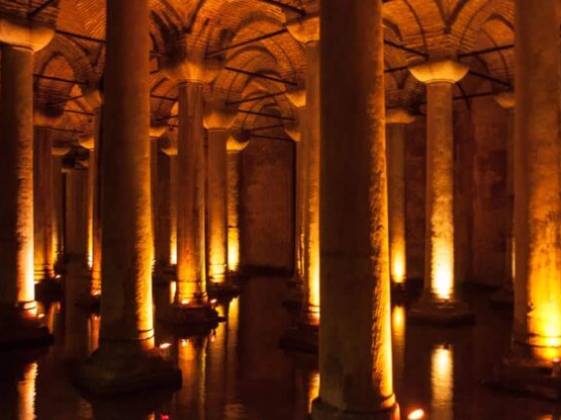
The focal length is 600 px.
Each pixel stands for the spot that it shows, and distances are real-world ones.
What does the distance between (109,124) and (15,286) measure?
414 cm

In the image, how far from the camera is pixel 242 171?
2604 centimetres

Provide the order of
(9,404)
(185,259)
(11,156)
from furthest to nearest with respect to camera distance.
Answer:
1. (185,259)
2. (11,156)
3. (9,404)

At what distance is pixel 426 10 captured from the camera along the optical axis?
1238 cm

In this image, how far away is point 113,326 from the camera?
705 cm

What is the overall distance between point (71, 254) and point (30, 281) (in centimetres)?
2266

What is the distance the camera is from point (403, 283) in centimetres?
1616

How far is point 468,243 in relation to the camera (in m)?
19.1

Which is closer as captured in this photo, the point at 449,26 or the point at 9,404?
the point at 9,404

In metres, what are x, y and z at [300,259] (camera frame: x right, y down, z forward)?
(0.53, 1.32, 16.15)

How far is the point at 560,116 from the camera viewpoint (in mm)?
7361

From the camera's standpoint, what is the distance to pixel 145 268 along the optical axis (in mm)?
7181

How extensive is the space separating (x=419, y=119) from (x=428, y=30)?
26.6 feet

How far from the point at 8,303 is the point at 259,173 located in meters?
16.3

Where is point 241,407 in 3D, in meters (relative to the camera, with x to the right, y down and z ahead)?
(-0.42, 2.14, 6.52)

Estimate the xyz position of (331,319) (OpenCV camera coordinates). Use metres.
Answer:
(0.40, 0.86, 4.72)

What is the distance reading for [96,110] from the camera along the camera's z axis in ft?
47.2

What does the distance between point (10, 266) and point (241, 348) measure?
3953mm

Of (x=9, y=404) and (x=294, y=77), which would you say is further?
(x=294, y=77)

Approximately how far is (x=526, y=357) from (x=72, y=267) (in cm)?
2226

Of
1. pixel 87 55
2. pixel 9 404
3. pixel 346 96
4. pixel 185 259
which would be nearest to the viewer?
pixel 346 96

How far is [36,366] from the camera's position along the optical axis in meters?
8.49

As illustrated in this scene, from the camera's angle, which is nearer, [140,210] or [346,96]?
[346,96]
